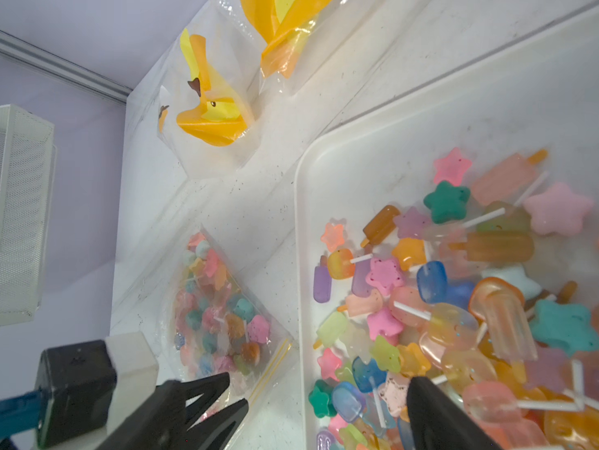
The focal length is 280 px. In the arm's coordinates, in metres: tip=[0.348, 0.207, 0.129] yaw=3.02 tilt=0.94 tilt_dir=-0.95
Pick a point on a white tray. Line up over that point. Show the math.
White tray: at (584, 93)
Going straight down, the gripper lands at: (401, 351)
Error right in the image ~ 0.090 m
Error up in the image ~ 0.121 m
Image right, in the arm's axes = (cos(yaw), sin(yaw)) = (cos(3.02), sin(3.02)) = (-0.993, 0.121)
Image up, in the arm's axes = (-sin(yaw), cos(yaw)) = (-0.121, -0.993)
Move = error right * image right + error up * image up = 0.090 * (-0.993, 0.121) + 0.121 * (-0.121, -0.993) = (-0.104, -0.109) m
Target = tip + move = (0.348, 0.207) + (-0.104, -0.109) = (0.244, 0.098) m
Length of the move = sqrt((-0.104)**2 + (-0.109)**2) = 0.151 m
Lined up to begin with (within 0.02 m)? 0.151 >= 0.02, so no
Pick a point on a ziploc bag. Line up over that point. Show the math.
Ziploc bag: at (224, 335)
Going straight down, the gripper lands at: (401, 351)
Error right in the image ~ -0.185 m
Error up in the image ~ -0.012 m (as if seen from straight overhead; perspective puts the point's pixel above the landing spot)
Image right, in the arm's axes = (cos(yaw), sin(yaw)) = (cos(3.02), sin(3.02)) = (-0.993, 0.121)
Image up, in the arm's axes = (-sin(yaw), cos(yaw)) = (-0.121, -0.993)
Move = error right * image right + error up * image up = -0.185 * (-0.993, 0.121) + (-0.012) * (-0.121, -0.993) = (0.185, -0.010) m
Target = tip + move = (0.348, 0.207) + (0.185, -0.010) = (0.533, 0.197) m
Length of the move = sqrt(0.185**2 + (-0.010)**2) = 0.185 m
Lined up to begin with (within 0.02 m)? 0.185 >= 0.02, so no
